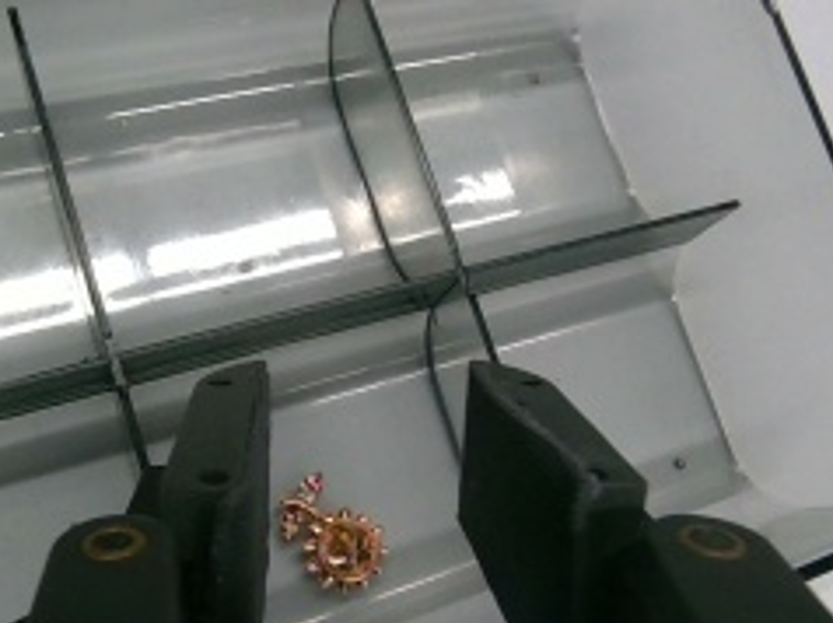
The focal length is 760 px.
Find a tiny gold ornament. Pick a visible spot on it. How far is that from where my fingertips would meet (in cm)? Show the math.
Where the fingertips would meet: at (384, 464), depth ≈ 11.2 cm
Tiny gold ornament: at (344, 551), depth ≈ 13.6 cm
Ahead = object depth − fingertip depth = 13.6 − 11.2 = 2.4 cm
Right of the fingertips ≈ -0.5 cm
Down from the fingertips ≈ 1.7 cm
Distance = √(ahead² + right² + down²) = √(2.4² + (-0.5)² + 1.7²) = 3.0 cm
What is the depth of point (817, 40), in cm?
18.3
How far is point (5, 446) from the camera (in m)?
0.13
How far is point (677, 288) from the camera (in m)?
0.16
